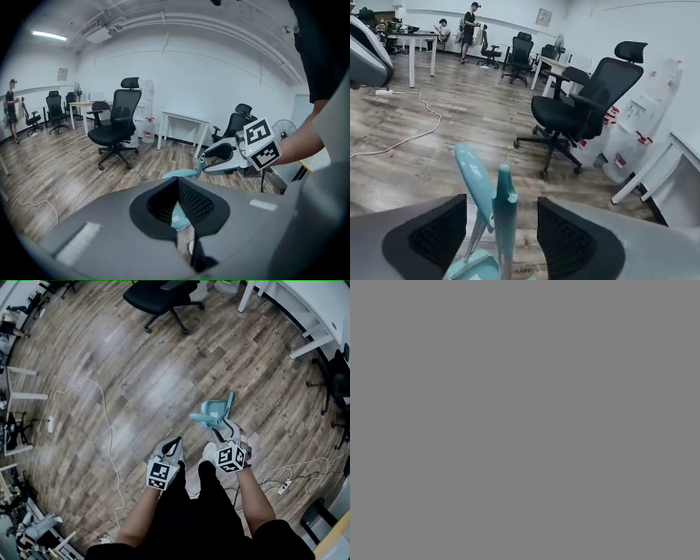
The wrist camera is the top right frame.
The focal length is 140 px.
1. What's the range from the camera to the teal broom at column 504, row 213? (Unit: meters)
approx. 0.098 meters
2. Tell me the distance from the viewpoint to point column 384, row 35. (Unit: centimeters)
approx. 100.0 centimeters
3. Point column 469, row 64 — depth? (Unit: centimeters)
approx. 345.3 centimeters
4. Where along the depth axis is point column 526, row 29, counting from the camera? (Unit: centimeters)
approx. 392.4 centimeters
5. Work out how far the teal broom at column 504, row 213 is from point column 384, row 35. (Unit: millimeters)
approx. 2353 millimeters
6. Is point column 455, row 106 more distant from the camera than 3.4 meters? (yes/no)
no
